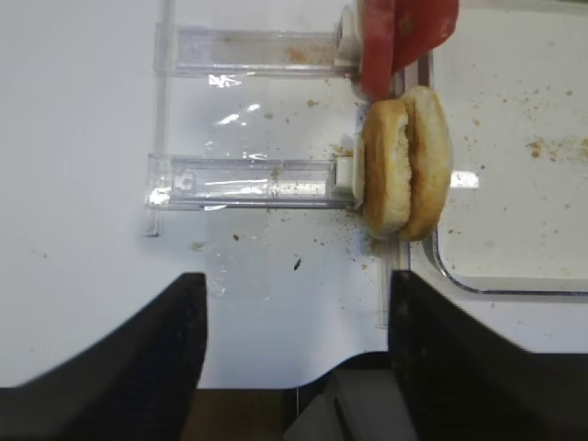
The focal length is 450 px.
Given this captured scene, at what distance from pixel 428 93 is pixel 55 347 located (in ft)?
0.954

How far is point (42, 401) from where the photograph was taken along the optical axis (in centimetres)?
6.2

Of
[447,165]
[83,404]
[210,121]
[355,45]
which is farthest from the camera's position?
[210,121]

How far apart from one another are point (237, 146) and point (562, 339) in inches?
10.47

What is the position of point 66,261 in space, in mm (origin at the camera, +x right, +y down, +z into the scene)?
(-159, 43, 316)

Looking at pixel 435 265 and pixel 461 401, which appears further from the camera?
pixel 435 265

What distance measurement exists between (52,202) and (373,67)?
240 millimetres

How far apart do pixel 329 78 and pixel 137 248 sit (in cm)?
18.8

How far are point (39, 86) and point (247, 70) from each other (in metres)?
0.154

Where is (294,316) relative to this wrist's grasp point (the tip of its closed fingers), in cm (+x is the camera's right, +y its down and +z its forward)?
(-0.2, 5.4, 19.3)

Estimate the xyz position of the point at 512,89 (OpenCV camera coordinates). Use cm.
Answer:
(16.2, -8.2, 34.0)

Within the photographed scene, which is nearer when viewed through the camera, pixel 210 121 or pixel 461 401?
pixel 461 401

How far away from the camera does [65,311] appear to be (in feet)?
1.020

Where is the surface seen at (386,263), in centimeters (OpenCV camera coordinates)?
(6.5, 4.5, 32.1)

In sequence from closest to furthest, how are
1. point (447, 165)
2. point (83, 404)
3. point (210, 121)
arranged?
point (83, 404), point (447, 165), point (210, 121)

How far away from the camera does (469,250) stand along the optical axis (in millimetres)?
320

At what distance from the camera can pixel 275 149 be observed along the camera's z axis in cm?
33.2

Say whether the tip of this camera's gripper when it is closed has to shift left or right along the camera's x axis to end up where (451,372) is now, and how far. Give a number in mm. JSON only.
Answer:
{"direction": "right", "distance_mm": 26}

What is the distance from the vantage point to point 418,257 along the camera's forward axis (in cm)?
32.2

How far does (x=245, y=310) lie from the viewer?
0.314 metres

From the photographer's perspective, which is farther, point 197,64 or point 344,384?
point 197,64

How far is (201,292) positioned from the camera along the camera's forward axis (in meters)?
0.114

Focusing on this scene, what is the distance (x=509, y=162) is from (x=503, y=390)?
0.984ft

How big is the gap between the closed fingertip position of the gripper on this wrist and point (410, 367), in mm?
33

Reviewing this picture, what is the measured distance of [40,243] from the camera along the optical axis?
318mm

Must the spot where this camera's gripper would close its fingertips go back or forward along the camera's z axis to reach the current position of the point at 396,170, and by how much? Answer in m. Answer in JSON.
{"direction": "forward", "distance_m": 0.123}

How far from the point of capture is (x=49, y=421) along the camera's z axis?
56 mm
